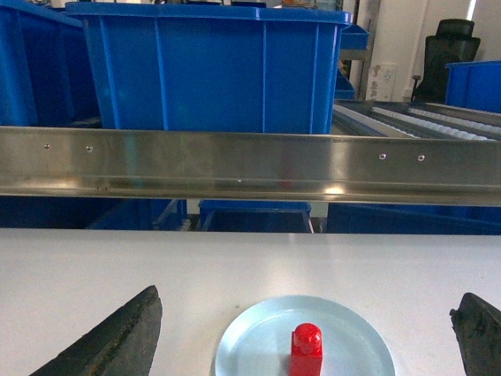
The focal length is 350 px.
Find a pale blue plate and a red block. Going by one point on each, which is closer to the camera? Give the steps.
Pale blue plate: at (359, 355), depth ≈ 38.5 cm
Red block: at (306, 351), depth ≈ 34.5 cm
Depths: 34.5 < 38.5
Closer to the camera: red block
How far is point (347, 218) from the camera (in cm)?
83.4
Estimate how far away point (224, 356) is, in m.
0.37
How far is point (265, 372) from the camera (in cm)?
36.6
